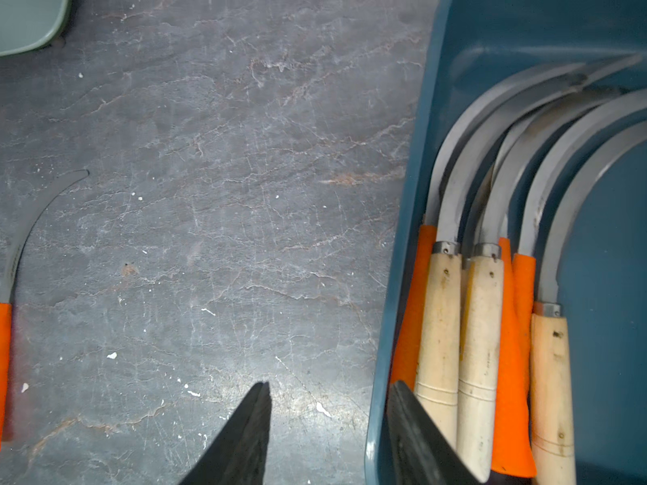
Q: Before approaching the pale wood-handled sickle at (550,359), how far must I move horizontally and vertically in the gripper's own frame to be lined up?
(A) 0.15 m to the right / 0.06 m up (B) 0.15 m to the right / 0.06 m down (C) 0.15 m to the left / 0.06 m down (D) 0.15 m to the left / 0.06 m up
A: B
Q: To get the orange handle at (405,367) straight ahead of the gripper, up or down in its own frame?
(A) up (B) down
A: B
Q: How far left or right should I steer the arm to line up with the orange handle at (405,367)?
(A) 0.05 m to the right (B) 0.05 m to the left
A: A
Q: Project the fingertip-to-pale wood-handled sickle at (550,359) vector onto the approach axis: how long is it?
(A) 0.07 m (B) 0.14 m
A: A
